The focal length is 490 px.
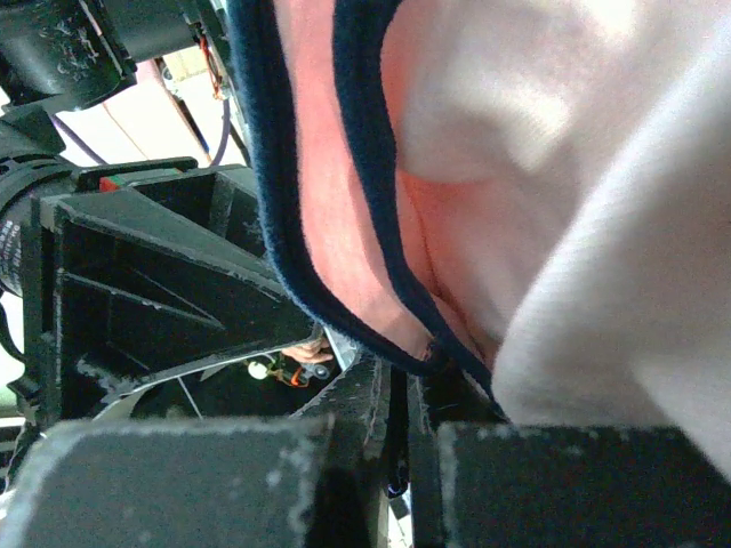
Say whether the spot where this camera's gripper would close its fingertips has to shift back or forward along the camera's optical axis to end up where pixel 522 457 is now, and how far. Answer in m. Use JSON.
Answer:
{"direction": "back", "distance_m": 0.116}

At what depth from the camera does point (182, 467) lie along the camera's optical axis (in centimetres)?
3.4

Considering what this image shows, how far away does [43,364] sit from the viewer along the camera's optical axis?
0.175 meters

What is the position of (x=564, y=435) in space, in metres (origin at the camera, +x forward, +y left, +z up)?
(0.033, -0.014, -0.011)

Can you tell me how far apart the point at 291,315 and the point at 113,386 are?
77mm

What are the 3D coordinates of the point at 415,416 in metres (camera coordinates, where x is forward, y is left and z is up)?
(0.079, -0.008, -0.023)

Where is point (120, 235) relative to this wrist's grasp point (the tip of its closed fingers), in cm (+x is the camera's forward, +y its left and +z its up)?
(-0.5, 8.0, 2.9)

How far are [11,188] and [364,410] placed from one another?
181mm

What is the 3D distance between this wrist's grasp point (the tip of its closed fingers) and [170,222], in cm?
7.6

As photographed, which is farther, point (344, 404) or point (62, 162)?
point (62, 162)

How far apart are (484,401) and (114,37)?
40.2cm

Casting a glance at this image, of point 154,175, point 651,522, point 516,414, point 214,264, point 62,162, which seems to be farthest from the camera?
point 62,162

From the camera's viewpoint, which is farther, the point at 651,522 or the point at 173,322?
the point at 173,322

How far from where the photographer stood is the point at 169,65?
0.644m

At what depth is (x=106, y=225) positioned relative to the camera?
0.144 metres

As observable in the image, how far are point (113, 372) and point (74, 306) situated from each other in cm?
2.6

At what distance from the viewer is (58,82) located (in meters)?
0.358

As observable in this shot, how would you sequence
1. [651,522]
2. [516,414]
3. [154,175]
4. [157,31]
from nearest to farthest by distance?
[651,522]
[516,414]
[154,175]
[157,31]

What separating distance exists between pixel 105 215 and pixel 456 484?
14.3 centimetres

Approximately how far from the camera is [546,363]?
0.076 m

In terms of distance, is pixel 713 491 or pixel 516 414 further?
pixel 516 414

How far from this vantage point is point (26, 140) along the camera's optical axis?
0.223m

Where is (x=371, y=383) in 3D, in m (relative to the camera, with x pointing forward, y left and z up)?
(0.095, -0.001, -0.021)

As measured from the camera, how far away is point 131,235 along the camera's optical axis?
143 millimetres

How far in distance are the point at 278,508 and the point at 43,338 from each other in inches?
6.82

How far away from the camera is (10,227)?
189mm
